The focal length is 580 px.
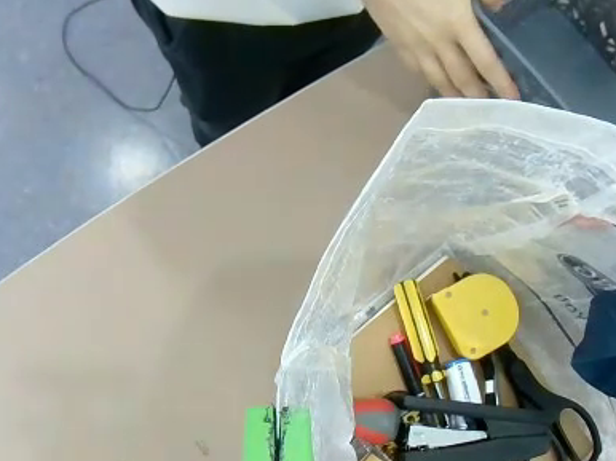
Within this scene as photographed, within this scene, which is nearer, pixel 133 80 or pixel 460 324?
pixel 460 324

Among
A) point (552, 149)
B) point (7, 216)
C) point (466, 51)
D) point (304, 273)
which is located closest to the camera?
point (552, 149)

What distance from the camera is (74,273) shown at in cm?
40.9

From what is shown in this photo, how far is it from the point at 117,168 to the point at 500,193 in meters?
1.217

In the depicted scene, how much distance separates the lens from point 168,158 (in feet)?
4.377

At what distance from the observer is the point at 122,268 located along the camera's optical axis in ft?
1.361

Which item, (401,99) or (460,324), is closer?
(460,324)

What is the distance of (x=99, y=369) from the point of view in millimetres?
393

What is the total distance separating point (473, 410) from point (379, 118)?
0.248m

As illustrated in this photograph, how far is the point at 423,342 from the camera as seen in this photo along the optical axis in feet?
1.205

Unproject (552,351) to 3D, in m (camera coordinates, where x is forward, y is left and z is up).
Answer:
(0.397, -0.183, -0.087)

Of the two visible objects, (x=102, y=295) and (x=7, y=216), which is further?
(x=7, y=216)

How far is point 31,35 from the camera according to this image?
137.4cm

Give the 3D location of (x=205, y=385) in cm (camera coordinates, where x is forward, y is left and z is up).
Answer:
(40.1, 7.4, -11.1)

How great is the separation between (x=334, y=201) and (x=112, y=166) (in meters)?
0.993

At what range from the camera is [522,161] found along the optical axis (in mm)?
198

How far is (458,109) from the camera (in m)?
0.179

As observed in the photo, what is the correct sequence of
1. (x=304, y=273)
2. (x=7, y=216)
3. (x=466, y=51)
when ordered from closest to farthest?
(x=466, y=51)
(x=304, y=273)
(x=7, y=216)

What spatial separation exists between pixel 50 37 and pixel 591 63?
52.99 inches

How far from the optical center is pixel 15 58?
135.1cm

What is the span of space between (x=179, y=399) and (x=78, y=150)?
3.506 ft

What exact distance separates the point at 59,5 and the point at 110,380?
1.361 meters

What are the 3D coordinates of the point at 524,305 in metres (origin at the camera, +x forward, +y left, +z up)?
(0.391, -0.154, -0.051)
